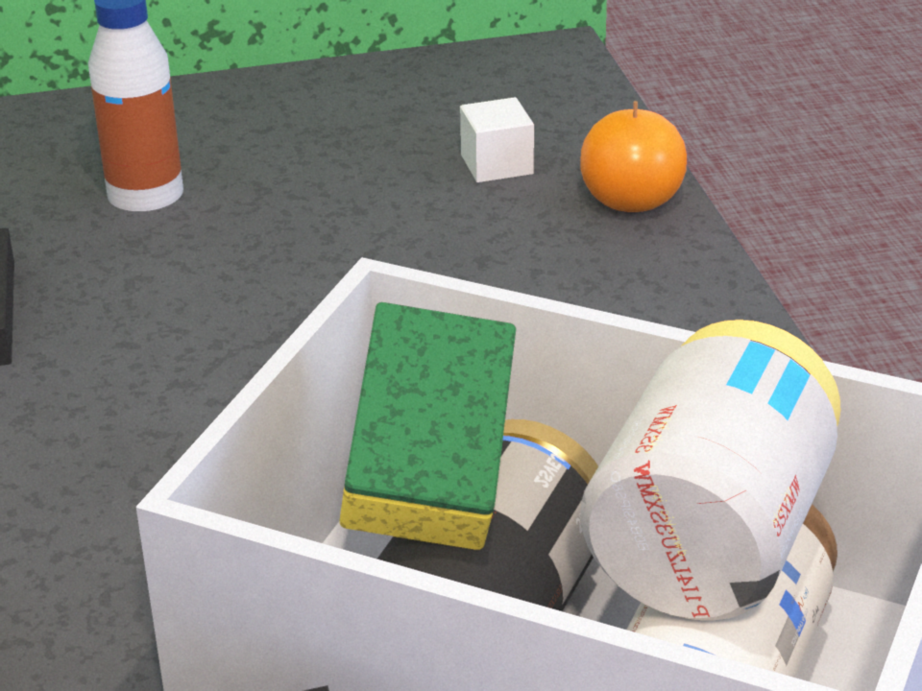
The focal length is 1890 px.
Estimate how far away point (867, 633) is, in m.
0.846
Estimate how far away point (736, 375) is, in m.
0.752
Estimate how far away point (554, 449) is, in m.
0.843
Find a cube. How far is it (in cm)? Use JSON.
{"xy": [497, 139], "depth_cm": 117.7}
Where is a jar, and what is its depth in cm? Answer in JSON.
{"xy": [715, 471], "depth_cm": 70.7}
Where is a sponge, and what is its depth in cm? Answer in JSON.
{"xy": [429, 426], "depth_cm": 77.0}
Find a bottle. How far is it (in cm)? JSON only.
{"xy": [133, 108], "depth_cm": 113.1}
